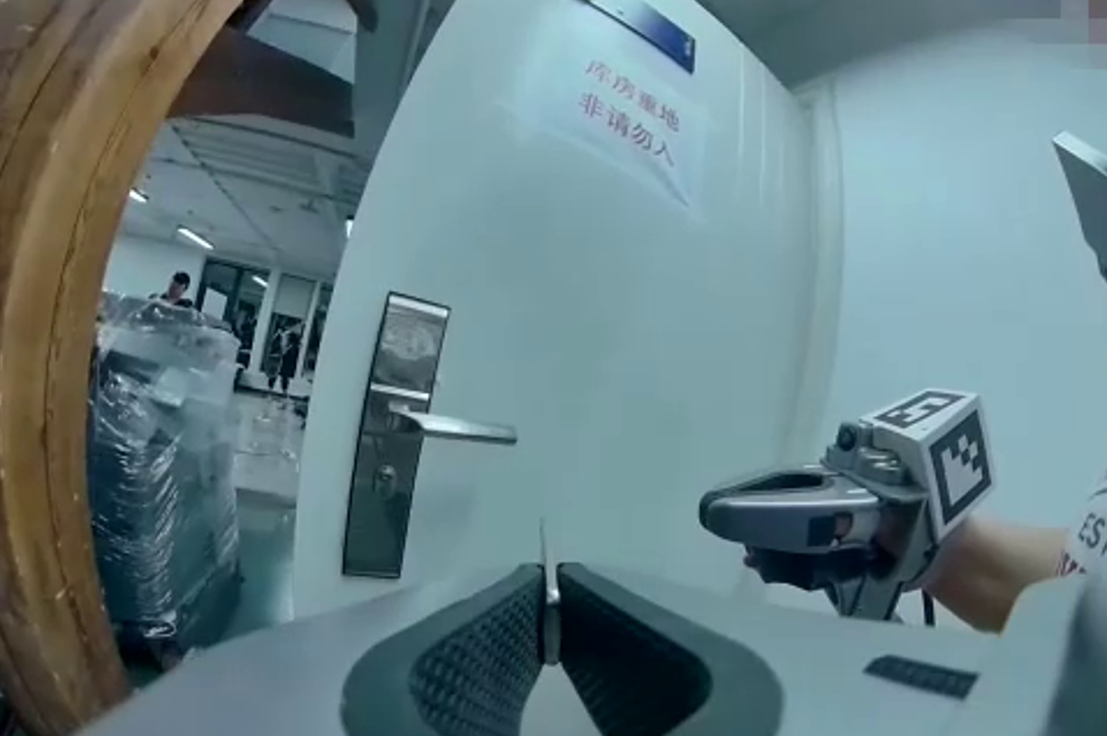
Query: How wide should I open the fingers to get around the lock plate? A rough figure will do. Don't use digits.
Result: Seventy-three millimetres.
Query: Tell me how far into the scene the lock plate sits, measured from the camera. A rough figure will do. Don't use digits.
Result: Three hundred seventy-four millimetres.
Query: What depth does the camera see the key at? A rough figure will do. Don't use digits.
Result: Ninety-six millimetres.
Query: the depth at the handle? A rough figure will do. Don't use digits.
Result: Three hundred forty-four millimetres.
